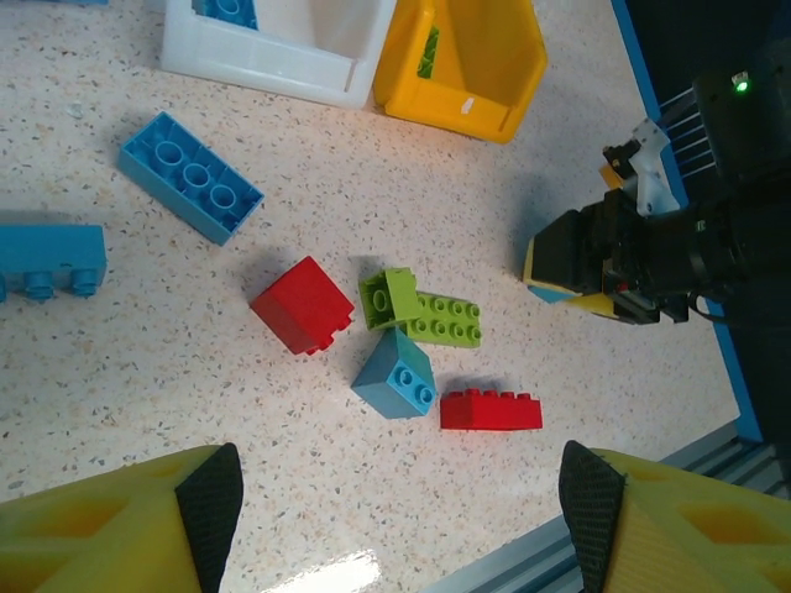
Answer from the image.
(1) How far vertically does the orange-yellow bin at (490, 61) sit from the gripper's forward line, in the gripper's own frame?
A) 0.066 m down
B) 0.066 m up
Solution: B) 0.066 m up
(2) teleop check: sideways distance from claw to the green lego at (449, 321)?
A) 0.031 m right
B) 0.031 m left
Solution: A) 0.031 m right
(3) What advance is still needed to bring the fingertips level with the red lego at (303, 308)?
A) 0.039 m
B) 0.076 m
C) 0.148 m
D) 0.289 m
Solution: C) 0.148 m
(4) How much further along its pointing direction must the tool tip go to reach the level of the green lego at (449, 321)?
A) 0.218 m
B) 0.439 m
C) 0.054 m
D) 0.108 m
Solution: A) 0.218 m
(5) How far must the arm move sideways so the gripper is aligned with the orange-yellow bin?
A) 0.070 m right
B) 0.070 m left
Solution: A) 0.070 m right
(6) Relative to the hand, does the red lego at (303, 308) fall on the left or right?
A) right
B) left
Solution: B) left
(7) Distance of the orange-yellow bin from the lens?
A) 0.396 m
B) 1.351 m
C) 2.494 m
D) 0.732 m
Solution: A) 0.396 m
